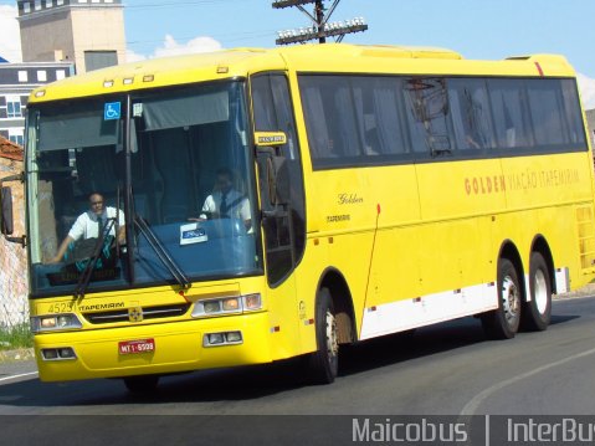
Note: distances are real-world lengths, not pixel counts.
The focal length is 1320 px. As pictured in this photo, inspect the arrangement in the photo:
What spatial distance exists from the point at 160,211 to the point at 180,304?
934mm

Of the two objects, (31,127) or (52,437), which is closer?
(52,437)

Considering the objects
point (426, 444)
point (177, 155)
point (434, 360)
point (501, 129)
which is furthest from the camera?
point (501, 129)

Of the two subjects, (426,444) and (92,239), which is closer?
(426,444)

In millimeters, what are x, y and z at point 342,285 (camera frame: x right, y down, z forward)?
(492, 683, 14486)

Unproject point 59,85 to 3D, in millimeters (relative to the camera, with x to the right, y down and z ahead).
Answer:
(-2478, -1432, 13672)

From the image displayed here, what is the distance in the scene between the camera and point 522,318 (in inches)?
768

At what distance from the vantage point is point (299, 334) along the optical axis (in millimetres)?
13320

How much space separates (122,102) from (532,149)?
846 centimetres

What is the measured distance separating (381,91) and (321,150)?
2030 mm

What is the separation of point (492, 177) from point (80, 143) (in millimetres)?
7132

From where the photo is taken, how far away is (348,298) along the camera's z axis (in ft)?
47.8

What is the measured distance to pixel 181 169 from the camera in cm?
1282

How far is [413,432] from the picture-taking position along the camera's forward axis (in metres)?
10.3

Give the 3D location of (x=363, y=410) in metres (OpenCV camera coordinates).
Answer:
(0.58, 1.66, 11.67)

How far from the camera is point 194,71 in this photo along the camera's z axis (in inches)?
514

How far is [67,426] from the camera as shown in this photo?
11.7m

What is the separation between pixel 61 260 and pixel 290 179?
2431 mm

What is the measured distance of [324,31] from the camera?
53.6 m

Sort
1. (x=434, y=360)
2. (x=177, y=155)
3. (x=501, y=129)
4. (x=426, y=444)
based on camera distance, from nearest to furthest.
(x=426, y=444) < (x=177, y=155) < (x=434, y=360) < (x=501, y=129)

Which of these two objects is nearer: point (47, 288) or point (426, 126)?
point (47, 288)

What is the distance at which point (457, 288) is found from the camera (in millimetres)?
17210

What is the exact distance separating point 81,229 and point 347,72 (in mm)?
4003
